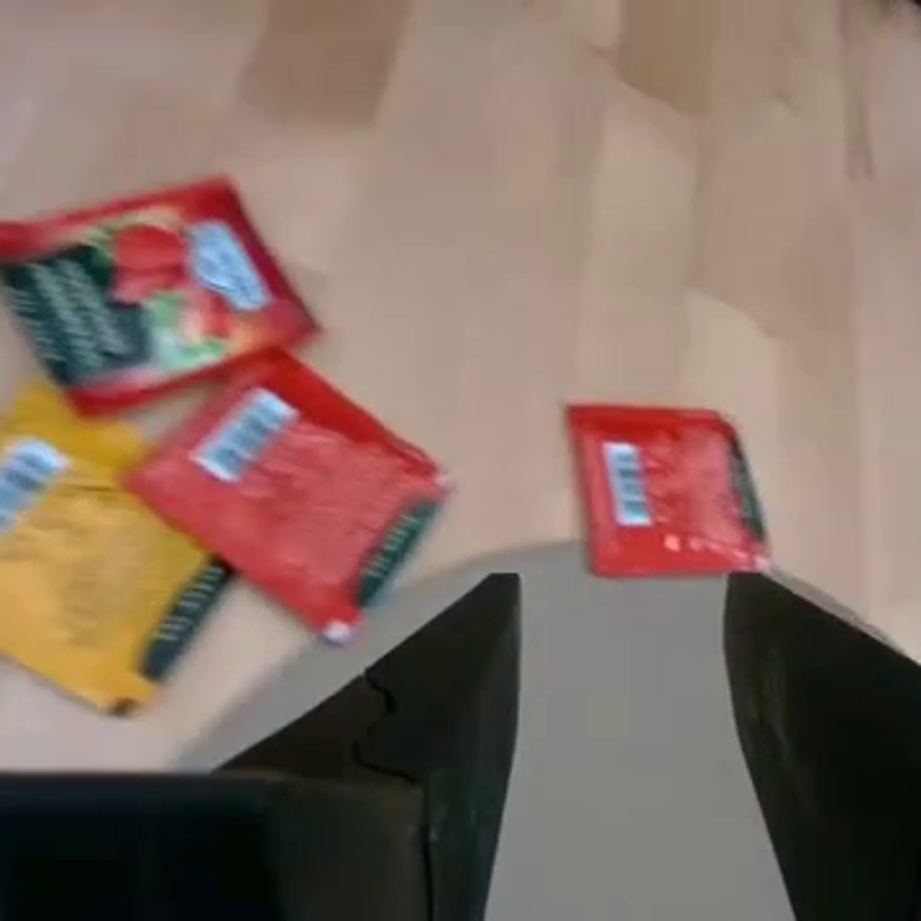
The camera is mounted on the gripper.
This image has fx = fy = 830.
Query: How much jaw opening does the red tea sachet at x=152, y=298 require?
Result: about 7.3 cm
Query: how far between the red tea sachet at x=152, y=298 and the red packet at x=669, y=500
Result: about 18.2 cm
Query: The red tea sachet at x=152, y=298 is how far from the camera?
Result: about 24.4 cm
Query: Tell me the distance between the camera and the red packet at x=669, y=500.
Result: about 30.2 cm
